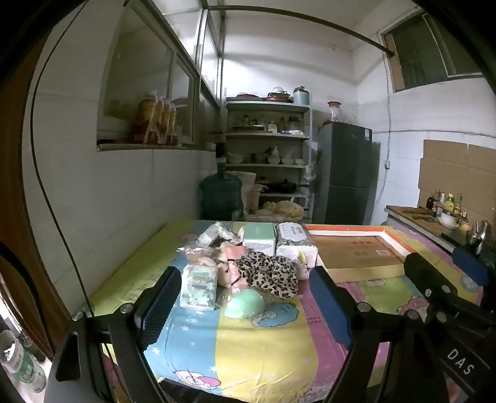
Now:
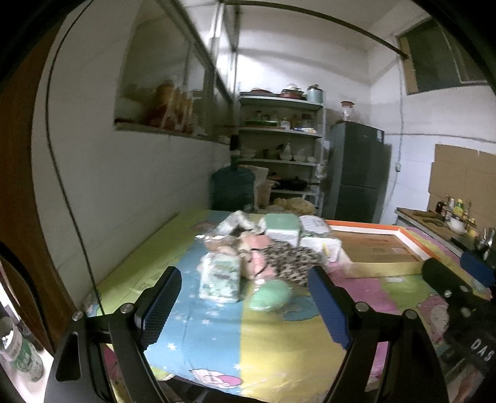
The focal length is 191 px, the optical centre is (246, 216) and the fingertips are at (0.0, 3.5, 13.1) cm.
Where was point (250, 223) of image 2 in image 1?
[229, 234]
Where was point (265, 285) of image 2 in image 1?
[239, 294]
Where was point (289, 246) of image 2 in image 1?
[262, 256]
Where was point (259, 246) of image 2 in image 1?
[235, 257]
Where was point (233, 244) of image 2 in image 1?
[212, 255]
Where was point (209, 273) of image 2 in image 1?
[188, 284]
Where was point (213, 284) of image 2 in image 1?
[191, 293]
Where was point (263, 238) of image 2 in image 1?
[238, 249]
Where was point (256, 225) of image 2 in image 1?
[236, 235]
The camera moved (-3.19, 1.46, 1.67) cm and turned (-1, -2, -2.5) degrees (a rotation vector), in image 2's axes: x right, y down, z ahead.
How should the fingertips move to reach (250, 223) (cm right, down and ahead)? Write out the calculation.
In image 1: (229, 234)
Lens distortion: small
Corrected for the turn = (229, 234) rotated by (1, 2, 2.5) degrees = (235, 230)
Shift in x = 235 − 250 = -15 px
Pixels from centre = 235 − 246 = -11 px
Depth = (focal length × move right − pixels from centre × move ahead) / shift = (191 × (-3.19) − (-11) × 1.67) / (-15) = (-609.29 − (-18.37)) / (-15) = -590.92 / (-15) = 39.4 cm
Right of the camera ≈ 0.8 cm
Down from the camera ≈ 1.6 cm
Offset = (right, down, depth) − fingertips = (0.8, 1.6, 39.4) − (0.0, 3.5, 13.1) = (0.8, -1.9, 26.3) cm
Between the fingers? no
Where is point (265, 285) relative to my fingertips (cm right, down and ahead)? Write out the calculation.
In image 1: (239, 294)
Lens distortion: too large to triangulate
Depth by eye ≈ 23.8 cm
Right of the camera ≈ 2.6 cm
Down from the camera ≈ 9.1 cm
Offset = (right, down, depth) − fingertips = (2.6, 9.1, 23.8) − (0.0, 3.5, 13.1) = (2.6, 5.6, 10.7) cm
Between the fingers? no
